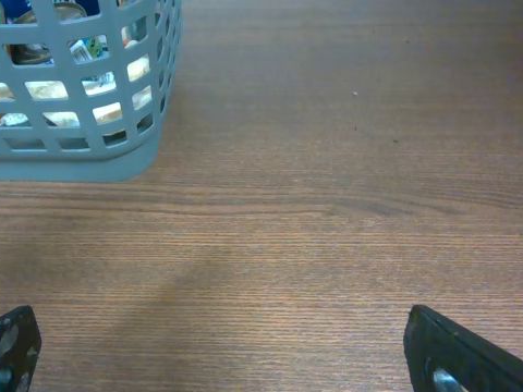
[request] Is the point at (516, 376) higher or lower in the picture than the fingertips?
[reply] Lower
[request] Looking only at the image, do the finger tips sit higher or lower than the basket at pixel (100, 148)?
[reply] Lower
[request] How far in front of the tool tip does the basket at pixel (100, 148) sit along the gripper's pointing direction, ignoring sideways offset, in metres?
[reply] Roughly 0.175 metres
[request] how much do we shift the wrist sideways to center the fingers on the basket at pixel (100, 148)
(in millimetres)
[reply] Left: 91 millimetres
